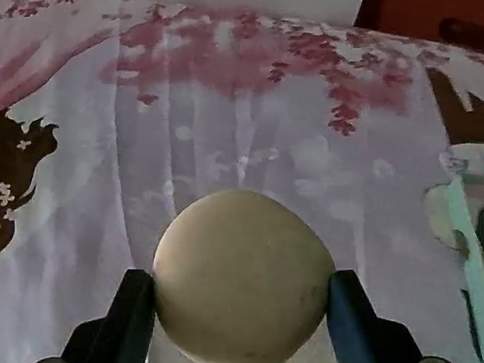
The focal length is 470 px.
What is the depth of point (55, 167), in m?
0.318
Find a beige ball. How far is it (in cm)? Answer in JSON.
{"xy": [240, 265], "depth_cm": 11.2}
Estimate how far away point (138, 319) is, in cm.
10.1
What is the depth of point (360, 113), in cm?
40.8
